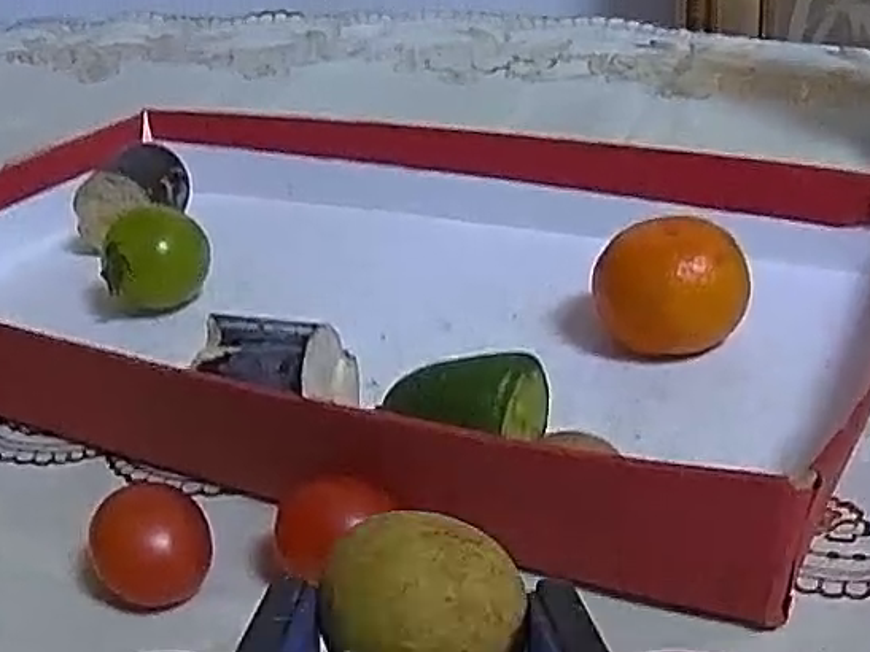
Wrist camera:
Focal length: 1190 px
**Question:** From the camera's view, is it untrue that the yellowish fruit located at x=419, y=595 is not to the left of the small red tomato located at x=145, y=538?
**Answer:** no

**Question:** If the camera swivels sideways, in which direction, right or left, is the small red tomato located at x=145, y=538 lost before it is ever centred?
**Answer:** right

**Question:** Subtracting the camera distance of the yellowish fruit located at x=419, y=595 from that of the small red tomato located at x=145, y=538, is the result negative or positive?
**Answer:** positive

